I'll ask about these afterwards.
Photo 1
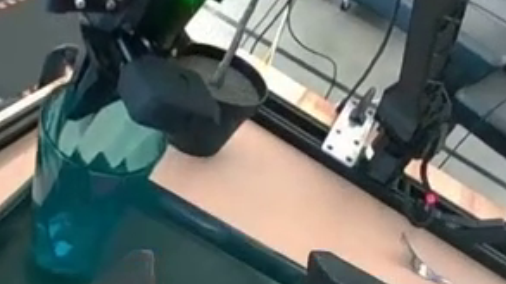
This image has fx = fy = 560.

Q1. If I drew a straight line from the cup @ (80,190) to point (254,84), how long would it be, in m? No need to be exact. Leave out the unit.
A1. 0.40

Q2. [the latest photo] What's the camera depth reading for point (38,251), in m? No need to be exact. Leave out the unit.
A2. 0.48

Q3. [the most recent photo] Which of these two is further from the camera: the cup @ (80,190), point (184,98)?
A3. cup @ (80,190)

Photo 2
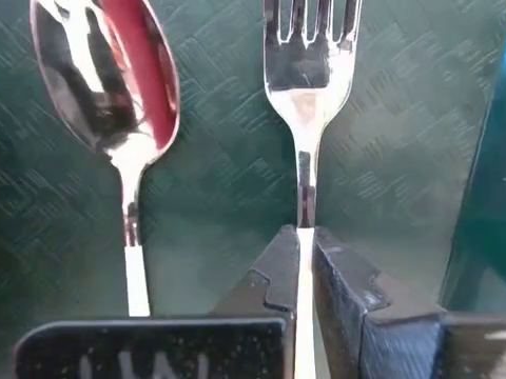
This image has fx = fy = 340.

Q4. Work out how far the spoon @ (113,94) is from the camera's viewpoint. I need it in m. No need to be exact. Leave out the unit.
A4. 0.10

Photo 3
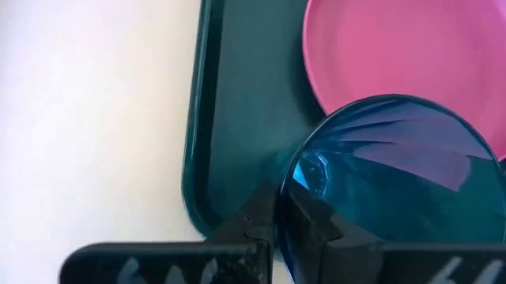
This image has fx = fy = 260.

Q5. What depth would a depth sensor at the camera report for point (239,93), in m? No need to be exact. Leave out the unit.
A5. 0.28

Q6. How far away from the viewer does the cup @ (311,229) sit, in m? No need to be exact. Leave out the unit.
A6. 0.07

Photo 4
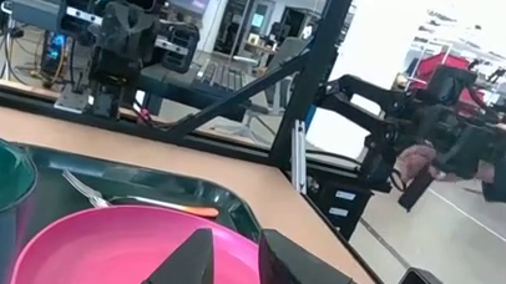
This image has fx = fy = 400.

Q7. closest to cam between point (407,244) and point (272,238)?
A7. point (272,238)

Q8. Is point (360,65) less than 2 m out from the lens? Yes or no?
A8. no

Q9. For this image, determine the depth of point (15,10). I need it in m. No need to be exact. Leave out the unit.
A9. 1.24

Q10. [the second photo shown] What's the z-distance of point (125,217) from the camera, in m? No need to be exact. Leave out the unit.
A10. 0.11

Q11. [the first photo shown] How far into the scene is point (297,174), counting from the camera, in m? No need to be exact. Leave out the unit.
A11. 0.83

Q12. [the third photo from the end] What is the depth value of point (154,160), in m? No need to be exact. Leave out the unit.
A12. 0.11

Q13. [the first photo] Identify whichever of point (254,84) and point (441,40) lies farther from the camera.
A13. point (254,84)

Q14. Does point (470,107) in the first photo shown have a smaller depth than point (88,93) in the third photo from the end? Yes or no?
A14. no

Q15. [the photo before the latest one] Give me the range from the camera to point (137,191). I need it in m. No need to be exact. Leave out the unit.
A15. 0.27

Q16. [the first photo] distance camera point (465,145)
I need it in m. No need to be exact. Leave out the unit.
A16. 1.13

